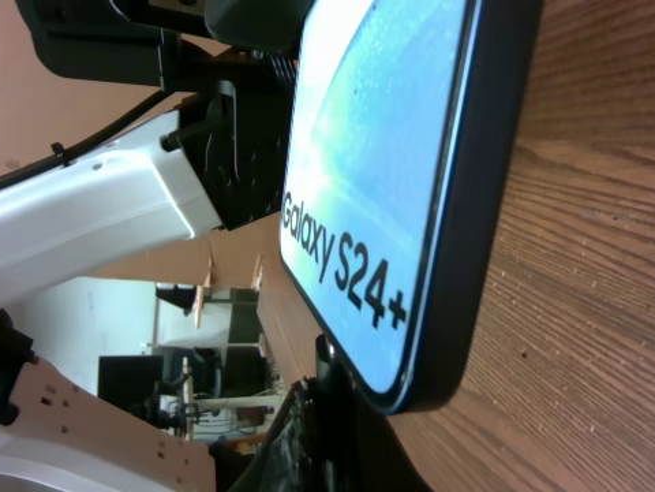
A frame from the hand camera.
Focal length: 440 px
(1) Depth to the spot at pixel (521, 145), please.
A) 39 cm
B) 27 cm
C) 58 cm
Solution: B
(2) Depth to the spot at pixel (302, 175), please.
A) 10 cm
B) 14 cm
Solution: A
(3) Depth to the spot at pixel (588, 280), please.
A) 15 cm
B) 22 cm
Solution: B
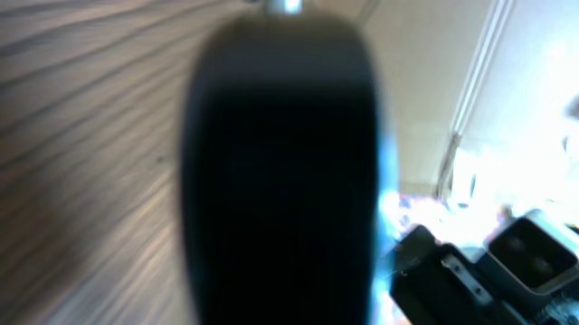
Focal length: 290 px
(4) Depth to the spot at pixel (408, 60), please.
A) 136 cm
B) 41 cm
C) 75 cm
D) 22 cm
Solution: C
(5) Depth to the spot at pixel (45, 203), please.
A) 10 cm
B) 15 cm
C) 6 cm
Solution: A
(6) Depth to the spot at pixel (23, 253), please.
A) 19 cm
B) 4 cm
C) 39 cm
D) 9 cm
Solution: D
